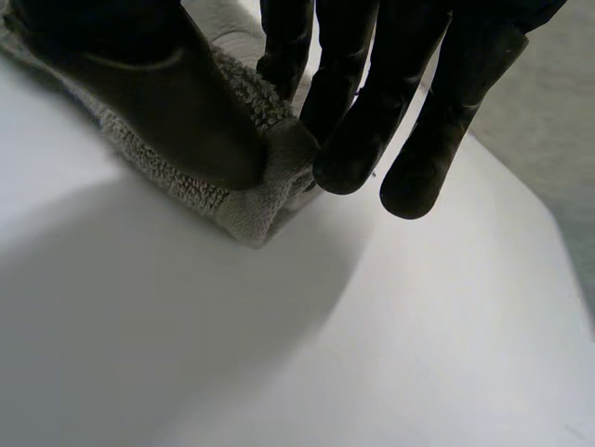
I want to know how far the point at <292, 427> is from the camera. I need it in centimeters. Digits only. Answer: 14.2
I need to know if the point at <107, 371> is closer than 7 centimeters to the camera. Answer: no
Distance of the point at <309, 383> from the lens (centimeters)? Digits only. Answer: 15.6
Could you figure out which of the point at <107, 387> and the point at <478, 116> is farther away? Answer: point at <478, 116>
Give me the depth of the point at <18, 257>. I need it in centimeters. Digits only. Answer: 11.8
